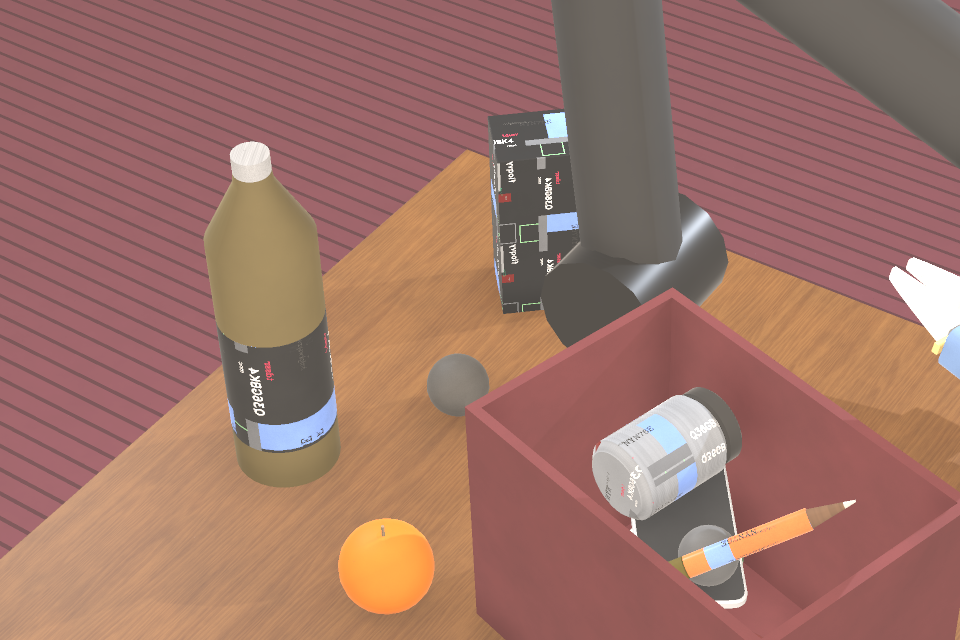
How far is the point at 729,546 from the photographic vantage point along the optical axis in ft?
4.948

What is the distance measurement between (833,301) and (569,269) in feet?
1.132

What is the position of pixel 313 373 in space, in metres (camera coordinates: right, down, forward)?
(-0.133, 0.043, 1.764)

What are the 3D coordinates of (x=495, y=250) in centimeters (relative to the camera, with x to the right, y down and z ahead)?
(1.4, -6.3, 199.6)

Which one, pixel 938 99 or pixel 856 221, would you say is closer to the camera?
pixel 938 99

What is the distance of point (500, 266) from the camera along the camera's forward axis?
1956 mm

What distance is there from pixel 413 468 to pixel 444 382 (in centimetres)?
7.7

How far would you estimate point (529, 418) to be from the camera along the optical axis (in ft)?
5.300

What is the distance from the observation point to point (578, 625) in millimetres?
1582

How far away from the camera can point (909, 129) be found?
1508 millimetres

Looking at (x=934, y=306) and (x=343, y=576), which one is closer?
(x=343, y=576)

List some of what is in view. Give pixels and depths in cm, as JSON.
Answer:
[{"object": "ball", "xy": [456, 383], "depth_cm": 184.9}, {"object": "bottle", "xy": [272, 326], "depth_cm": 171.3}]

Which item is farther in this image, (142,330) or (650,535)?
(142,330)

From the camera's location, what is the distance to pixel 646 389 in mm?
1695

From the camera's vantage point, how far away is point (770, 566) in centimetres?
171.2

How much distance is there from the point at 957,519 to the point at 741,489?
25.0cm

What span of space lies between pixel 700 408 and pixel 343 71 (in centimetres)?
225.8

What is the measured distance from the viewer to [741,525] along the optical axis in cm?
172.0
